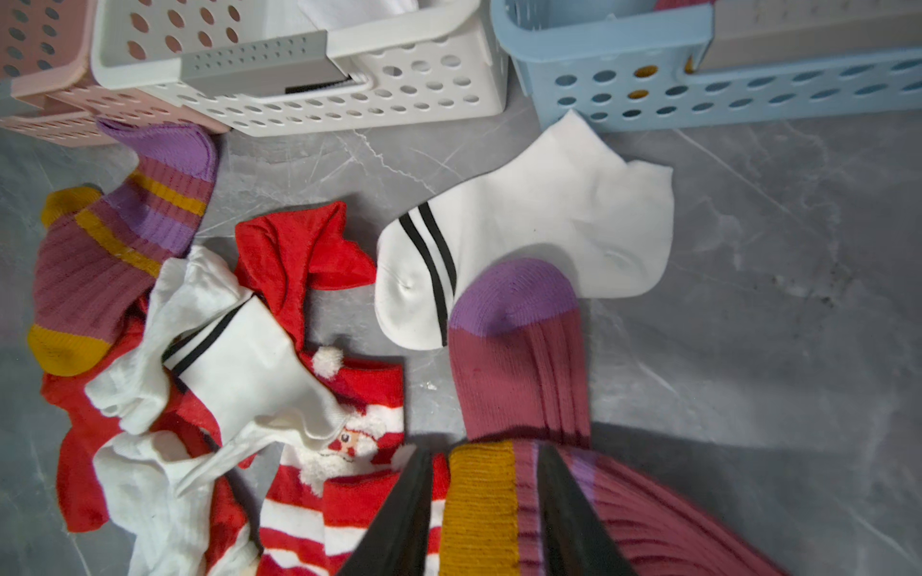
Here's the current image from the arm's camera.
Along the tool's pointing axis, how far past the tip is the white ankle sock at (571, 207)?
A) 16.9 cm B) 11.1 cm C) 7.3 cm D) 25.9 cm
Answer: B
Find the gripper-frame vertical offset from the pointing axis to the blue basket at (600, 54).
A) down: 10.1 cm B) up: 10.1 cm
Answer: B
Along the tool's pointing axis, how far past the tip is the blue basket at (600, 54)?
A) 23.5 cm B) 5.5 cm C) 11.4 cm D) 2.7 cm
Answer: B
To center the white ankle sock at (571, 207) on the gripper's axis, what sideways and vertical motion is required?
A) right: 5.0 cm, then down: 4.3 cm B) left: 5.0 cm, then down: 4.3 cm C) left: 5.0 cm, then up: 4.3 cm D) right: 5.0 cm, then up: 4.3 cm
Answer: D
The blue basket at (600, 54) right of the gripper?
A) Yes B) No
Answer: A
